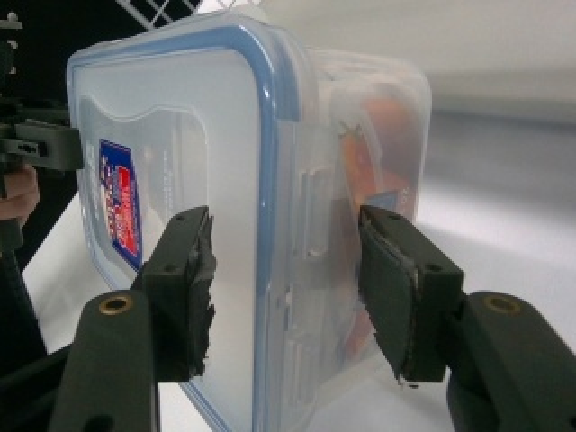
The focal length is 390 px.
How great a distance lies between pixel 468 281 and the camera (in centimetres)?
17.8

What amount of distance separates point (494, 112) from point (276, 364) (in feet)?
0.573

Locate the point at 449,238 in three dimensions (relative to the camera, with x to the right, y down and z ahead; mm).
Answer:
(75, 11, 191)

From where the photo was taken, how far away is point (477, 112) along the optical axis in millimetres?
209

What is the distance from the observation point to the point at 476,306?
0.069 m

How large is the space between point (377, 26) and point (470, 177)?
0.443 ft

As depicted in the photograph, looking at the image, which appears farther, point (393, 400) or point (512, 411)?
point (393, 400)

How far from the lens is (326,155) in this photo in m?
0.086

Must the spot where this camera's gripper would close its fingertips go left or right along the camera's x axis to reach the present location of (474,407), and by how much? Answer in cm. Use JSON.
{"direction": "right", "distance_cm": 3.2}

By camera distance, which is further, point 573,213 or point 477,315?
point 573,213

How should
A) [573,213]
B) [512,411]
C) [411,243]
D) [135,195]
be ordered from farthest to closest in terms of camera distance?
[135,195] > [573,213] > [411,243] > [512,411]

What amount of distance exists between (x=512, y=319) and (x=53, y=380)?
2.96 inches

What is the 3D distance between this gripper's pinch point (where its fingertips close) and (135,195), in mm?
106

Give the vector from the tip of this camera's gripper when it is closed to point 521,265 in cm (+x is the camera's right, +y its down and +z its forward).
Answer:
(9.6, 1.4, 5.6)

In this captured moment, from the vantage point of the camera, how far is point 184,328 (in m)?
0.070

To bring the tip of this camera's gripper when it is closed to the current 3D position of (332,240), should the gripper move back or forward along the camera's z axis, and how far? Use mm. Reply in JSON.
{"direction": "back", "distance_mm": 19}

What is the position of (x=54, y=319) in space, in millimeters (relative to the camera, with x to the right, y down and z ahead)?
(-239, 106, 379)

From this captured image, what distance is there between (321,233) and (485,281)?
115 mm

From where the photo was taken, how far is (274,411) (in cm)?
9.7

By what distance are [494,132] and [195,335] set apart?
0.184 metres

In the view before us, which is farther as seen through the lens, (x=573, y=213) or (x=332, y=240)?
(x=573, y=213)

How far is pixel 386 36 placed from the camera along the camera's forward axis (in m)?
0.262

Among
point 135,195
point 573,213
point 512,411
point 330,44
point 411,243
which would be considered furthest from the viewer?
point 330,44

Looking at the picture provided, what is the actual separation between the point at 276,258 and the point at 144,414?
0.044 metres

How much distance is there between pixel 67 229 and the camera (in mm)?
458

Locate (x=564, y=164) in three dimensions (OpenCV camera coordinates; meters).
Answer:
(0.116, -0.022, 0.175)

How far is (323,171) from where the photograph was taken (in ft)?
0.282
